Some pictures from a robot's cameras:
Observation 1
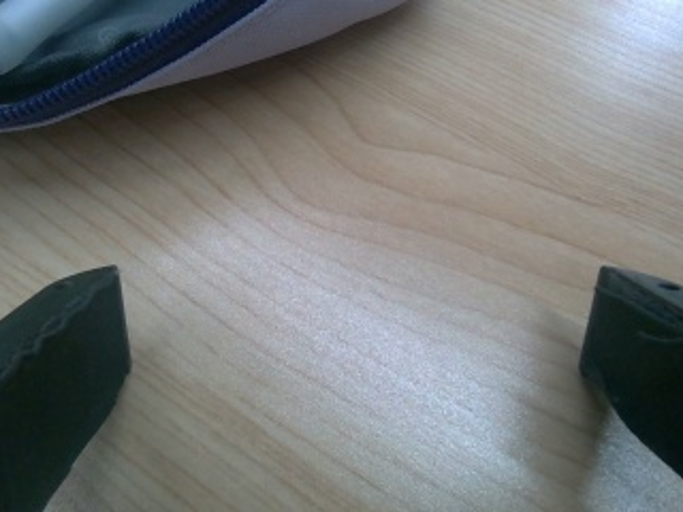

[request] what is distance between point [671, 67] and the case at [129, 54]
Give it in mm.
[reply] 148
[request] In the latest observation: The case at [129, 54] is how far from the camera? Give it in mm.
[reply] 91
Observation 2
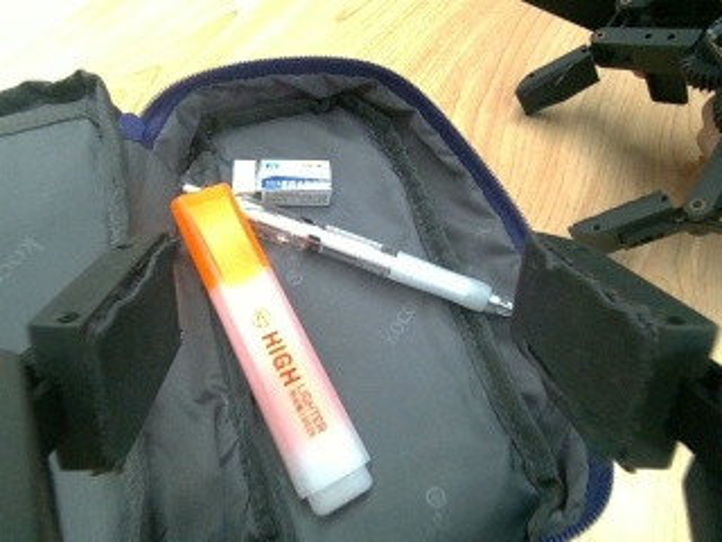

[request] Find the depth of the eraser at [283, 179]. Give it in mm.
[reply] 211
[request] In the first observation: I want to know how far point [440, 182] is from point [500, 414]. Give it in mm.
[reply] 56
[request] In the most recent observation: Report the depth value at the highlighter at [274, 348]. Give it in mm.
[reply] 163
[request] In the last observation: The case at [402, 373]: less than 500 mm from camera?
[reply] Yes.
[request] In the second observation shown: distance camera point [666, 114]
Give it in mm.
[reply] 322
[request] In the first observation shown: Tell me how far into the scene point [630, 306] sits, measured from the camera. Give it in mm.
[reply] 75
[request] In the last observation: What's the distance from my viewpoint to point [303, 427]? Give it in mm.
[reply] 154
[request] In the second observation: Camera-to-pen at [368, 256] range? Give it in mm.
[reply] 197
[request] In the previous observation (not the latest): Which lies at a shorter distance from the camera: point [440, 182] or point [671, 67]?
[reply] point [440, 182]
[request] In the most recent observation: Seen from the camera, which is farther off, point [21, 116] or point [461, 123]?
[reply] point [461, 123]
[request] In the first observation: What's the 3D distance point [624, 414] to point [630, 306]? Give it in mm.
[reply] 20
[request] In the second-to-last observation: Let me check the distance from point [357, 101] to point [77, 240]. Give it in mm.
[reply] 80
